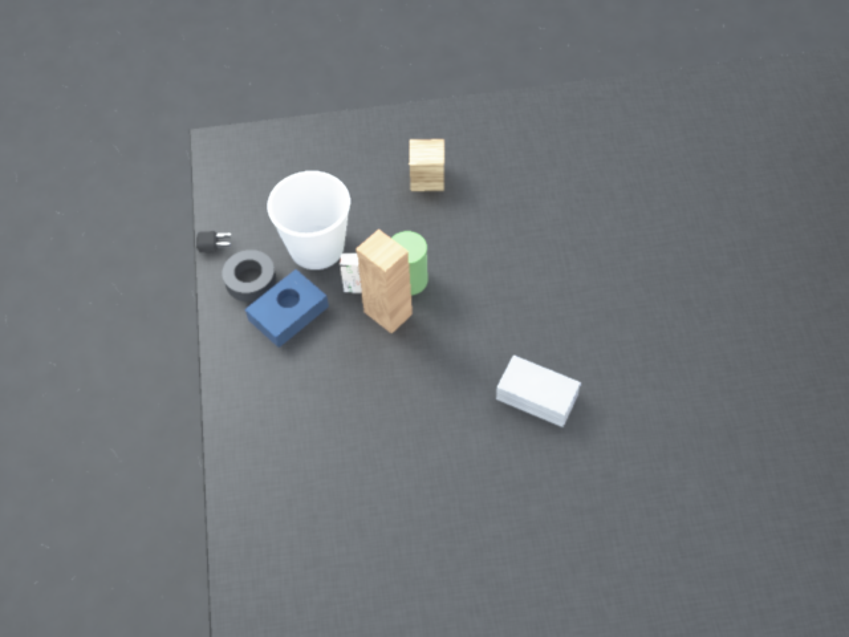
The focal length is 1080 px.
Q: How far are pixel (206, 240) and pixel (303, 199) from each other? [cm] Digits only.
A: 12.2
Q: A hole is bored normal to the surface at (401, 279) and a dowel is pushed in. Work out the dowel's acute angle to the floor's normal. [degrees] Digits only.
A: 90
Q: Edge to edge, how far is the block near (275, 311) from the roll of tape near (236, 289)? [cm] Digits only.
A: 1.0
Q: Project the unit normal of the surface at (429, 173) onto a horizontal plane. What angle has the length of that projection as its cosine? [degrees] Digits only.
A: 0
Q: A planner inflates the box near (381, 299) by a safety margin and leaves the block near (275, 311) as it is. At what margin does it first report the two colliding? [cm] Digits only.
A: 4.1
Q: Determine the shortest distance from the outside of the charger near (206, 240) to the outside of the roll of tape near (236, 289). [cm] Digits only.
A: 2.2
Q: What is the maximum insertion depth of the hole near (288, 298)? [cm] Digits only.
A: 1.5
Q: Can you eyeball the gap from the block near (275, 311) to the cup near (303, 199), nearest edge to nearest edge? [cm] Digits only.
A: 1.4
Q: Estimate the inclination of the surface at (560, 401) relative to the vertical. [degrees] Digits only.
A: 89
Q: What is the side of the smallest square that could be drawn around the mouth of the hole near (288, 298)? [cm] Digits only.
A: 2.6
